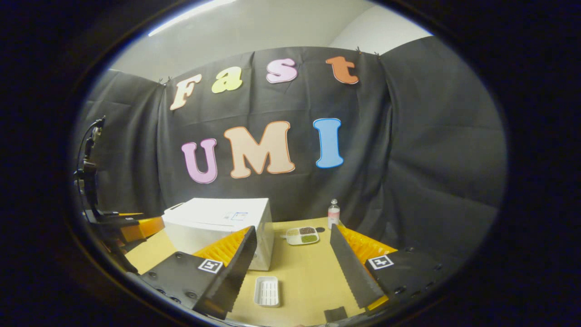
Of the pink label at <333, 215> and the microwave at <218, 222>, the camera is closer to the microwave.
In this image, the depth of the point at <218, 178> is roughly 0.73 meters.
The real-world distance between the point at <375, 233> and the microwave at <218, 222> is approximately 0.93 meters.
